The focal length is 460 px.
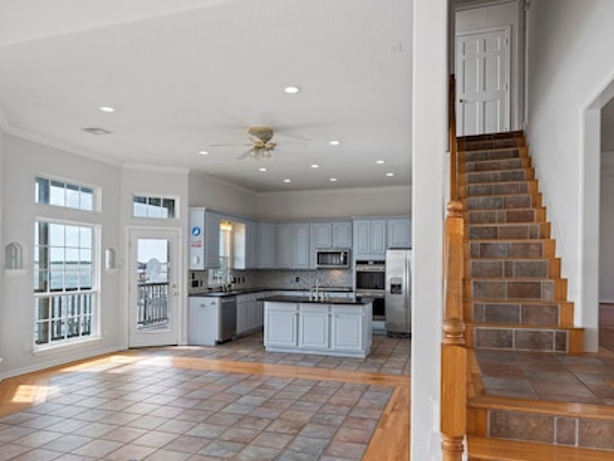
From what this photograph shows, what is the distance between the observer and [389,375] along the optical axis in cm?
569

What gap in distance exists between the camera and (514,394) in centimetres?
235

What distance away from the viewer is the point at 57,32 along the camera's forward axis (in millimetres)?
3317

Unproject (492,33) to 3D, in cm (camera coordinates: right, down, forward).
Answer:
(265, -280, 675)

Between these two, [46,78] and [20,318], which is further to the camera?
[20,318]

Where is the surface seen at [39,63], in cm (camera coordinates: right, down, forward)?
(-220, -136, 380)

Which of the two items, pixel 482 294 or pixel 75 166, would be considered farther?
pixel 75 166

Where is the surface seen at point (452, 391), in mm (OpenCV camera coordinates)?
(492, 547, 1518)

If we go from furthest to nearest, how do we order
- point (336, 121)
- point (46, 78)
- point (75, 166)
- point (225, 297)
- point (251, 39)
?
point (225, 297) > point (75, 166) > point (336, 121) > point (46, 78) > point (251, 39)

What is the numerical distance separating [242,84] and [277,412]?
309 cm

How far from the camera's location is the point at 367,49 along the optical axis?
3.60 meters

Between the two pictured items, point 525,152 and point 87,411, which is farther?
point 525,152

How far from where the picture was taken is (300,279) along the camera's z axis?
1010 centimetres

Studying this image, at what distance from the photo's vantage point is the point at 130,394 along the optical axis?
4.79 meters

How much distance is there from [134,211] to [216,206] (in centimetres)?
167

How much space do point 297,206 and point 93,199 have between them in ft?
14.9

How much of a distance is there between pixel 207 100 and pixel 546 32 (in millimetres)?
3756

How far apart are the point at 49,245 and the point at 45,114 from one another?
6.38ft

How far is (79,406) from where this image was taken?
4.39 meters

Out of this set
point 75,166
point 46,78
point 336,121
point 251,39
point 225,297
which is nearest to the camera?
point 251,39

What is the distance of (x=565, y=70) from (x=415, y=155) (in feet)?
8.48

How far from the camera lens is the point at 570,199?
377 cm

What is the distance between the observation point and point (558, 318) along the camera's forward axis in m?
3.60
